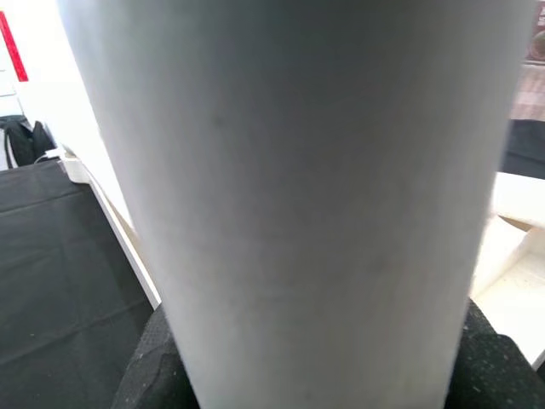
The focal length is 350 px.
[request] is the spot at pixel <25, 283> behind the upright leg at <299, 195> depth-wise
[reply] yes
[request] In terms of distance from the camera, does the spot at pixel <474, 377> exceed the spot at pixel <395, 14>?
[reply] yes
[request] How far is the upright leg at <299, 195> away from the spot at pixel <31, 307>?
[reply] It's about 17.1 inches.
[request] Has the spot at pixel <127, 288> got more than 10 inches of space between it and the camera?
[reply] yes
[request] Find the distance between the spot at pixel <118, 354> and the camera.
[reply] It's 12.6 inches away.
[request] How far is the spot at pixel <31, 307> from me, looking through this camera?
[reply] The camera is 14.6 inches from the spot at pixel <31, 307>.
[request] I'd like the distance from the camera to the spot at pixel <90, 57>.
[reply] 1.8 inches from the camera.
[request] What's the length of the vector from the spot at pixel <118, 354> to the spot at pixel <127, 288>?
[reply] ~3.3 inches
